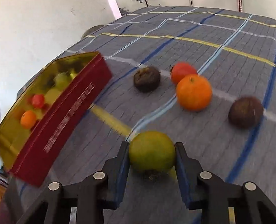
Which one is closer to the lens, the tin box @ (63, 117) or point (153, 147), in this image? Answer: That's point (153, 147).
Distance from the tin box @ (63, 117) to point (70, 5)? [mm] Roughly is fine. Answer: Roughly 1714 millimetres in a straight line.
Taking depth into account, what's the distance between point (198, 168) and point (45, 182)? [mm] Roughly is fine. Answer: I get 189 millimetres.
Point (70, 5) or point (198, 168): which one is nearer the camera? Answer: Point (198, 168) is the nearer one.
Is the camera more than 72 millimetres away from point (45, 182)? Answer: yep
